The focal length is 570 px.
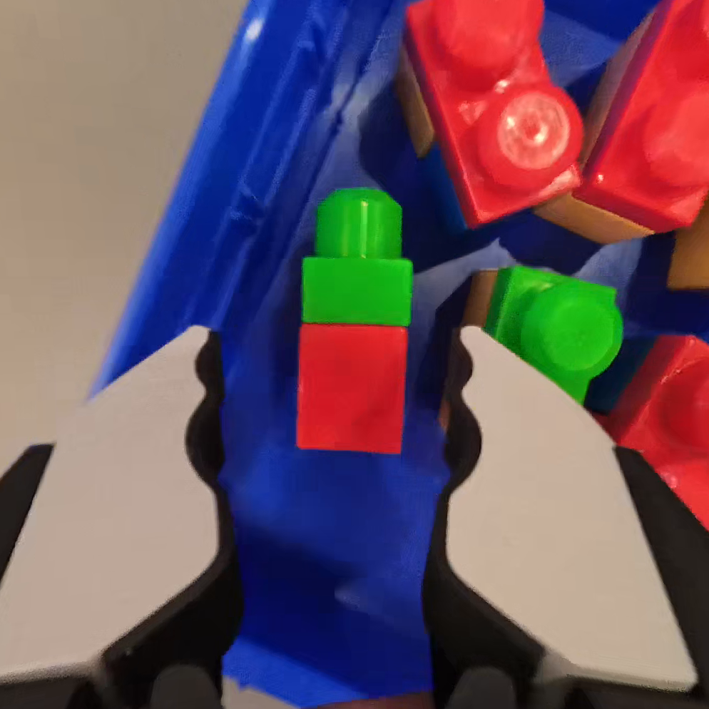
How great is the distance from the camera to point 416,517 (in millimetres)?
241

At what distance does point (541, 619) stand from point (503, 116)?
0.407ft

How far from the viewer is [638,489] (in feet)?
0.276

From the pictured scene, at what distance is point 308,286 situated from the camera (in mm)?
167

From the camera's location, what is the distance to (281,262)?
0.227m

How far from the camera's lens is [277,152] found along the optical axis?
0.548 feet

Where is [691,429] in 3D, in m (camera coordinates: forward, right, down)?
(0.164, 0.095, 0.021)

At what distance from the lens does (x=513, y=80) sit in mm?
163

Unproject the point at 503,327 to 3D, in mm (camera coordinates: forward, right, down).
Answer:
(174, 44, -8)

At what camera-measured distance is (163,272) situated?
0.433 ft

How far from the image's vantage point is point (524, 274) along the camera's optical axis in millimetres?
172

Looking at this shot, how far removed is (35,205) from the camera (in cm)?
22.9

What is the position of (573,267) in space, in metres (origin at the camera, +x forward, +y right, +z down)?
(0.229, 0.086, -0.034)
